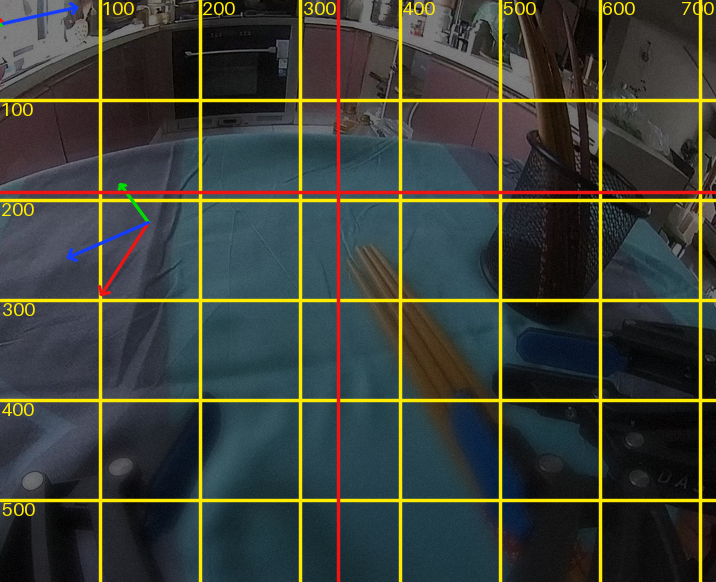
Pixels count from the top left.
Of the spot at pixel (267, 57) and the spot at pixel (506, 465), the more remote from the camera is the spot at pixel (267, 57).
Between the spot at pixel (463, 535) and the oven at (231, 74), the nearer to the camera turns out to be the spot at pixel (463, 535).
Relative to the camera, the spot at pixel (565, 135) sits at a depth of 6.8 inches.
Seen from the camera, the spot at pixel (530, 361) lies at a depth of 6.1 inches.
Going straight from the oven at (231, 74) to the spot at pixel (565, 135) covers 86.6 inches.
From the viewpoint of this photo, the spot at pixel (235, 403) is 5.1 inches away.
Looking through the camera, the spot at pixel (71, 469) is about 3.4 inches away.
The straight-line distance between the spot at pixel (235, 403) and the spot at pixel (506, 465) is 4.1 inches.
